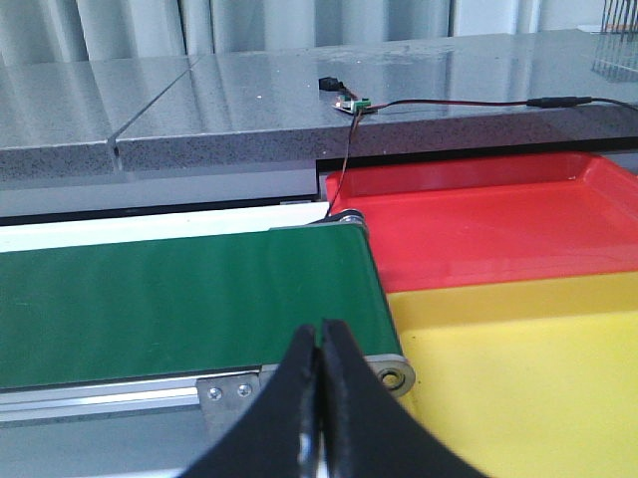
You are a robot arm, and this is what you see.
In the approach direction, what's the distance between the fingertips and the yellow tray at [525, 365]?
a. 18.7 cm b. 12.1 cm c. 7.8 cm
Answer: a.
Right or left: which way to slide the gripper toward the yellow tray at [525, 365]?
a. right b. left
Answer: a.
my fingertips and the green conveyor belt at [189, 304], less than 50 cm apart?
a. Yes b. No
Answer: a.
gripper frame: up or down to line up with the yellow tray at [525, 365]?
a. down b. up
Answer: a.
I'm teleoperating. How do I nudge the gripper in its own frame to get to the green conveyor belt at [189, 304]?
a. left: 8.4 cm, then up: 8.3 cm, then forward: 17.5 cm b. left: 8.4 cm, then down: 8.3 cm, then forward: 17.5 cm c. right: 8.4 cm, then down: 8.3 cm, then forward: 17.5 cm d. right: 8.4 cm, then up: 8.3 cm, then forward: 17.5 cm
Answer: b.
